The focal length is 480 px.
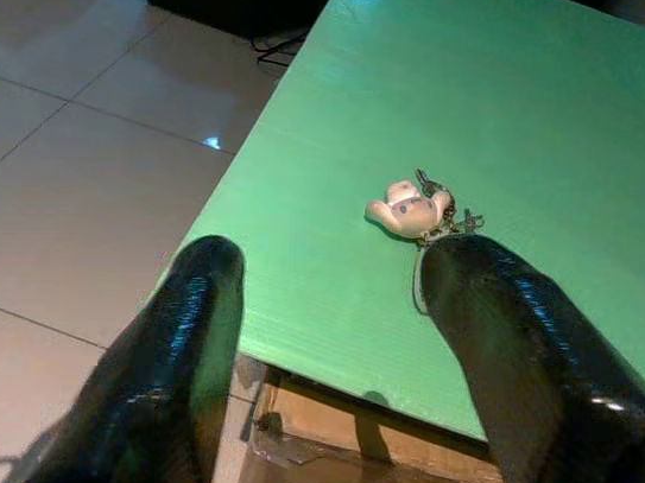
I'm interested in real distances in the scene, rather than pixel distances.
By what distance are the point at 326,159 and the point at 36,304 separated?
70.3cm

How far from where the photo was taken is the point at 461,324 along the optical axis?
89 mm

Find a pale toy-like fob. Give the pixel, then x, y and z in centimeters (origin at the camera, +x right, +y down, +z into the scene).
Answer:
(404, 205), at (4.7, -2.1, 27.9)

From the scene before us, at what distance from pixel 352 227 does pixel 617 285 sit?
0.172 m

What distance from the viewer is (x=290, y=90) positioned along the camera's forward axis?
358mm

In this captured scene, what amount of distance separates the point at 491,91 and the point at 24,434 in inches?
29.93

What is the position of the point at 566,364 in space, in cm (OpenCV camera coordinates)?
(3.1, 1.6, 6.3)

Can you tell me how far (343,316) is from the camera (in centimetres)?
24.9

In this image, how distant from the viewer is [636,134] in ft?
1.426

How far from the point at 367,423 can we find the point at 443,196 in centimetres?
13.6

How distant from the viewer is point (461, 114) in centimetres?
38.7

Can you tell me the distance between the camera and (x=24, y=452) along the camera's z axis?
673 millimetres

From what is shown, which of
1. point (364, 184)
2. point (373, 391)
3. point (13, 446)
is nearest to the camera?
point (373, 391)

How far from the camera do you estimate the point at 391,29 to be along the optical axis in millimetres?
452

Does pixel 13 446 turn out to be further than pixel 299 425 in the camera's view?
Yes

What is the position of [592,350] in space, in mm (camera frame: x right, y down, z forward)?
(36, 14, 65)

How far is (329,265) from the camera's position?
26.6cm

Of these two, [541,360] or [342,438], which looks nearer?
[541,360]
